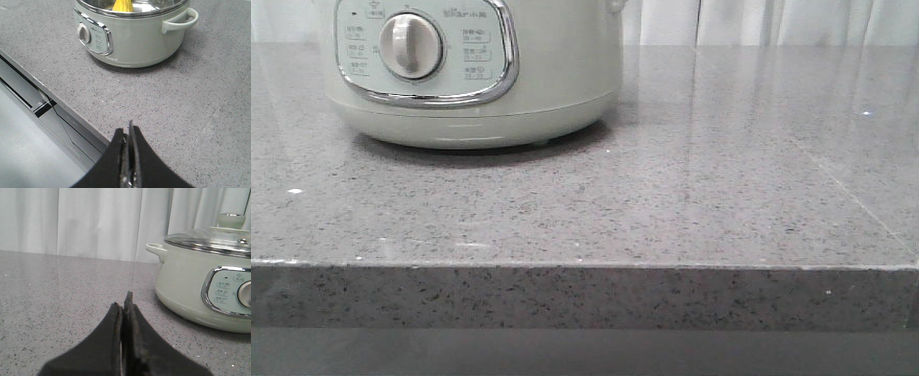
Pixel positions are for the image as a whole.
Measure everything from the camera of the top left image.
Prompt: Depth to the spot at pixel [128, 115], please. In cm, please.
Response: Roughly 35.5 cm.

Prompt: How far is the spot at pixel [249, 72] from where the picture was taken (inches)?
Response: Roughly 16.6 in.

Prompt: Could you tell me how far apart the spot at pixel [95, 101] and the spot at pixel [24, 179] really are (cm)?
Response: Roughly 98.8 cm.

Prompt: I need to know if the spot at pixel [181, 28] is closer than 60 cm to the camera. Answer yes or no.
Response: Yes.

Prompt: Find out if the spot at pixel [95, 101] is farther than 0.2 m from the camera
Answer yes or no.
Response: Yes.

